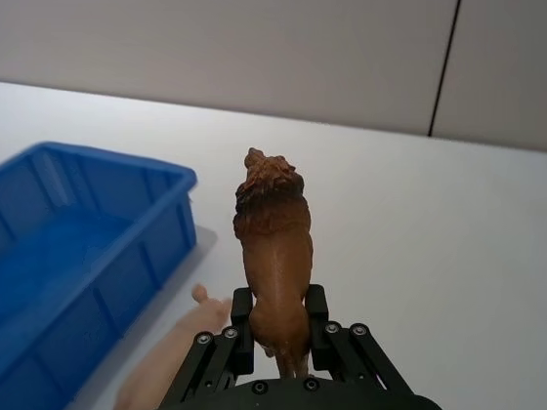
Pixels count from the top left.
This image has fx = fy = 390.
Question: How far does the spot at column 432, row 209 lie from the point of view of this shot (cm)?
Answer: 37.1 cm, roughly.

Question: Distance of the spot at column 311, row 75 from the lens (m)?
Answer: I'd estimate 0.500 m.

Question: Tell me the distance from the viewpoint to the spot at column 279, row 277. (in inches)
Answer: 6.2 in or so.

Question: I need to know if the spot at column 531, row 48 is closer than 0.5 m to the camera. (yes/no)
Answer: yes

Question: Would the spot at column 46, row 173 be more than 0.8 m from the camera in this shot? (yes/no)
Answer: no

